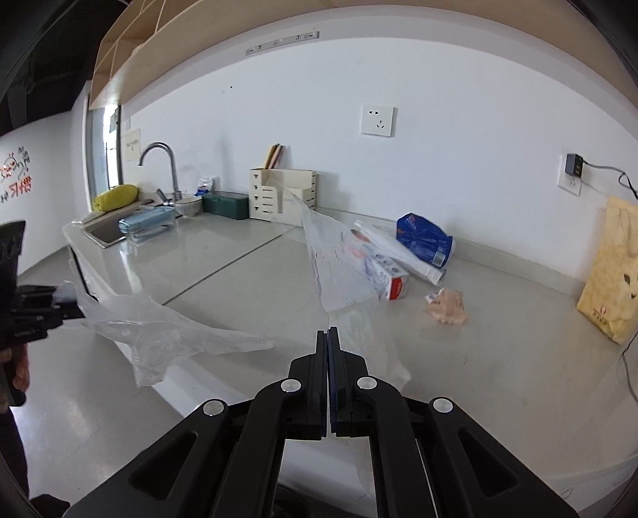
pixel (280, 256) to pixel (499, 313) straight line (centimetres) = 48.4
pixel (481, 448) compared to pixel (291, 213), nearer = pixel (481, 448)
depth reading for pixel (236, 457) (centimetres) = 4.6
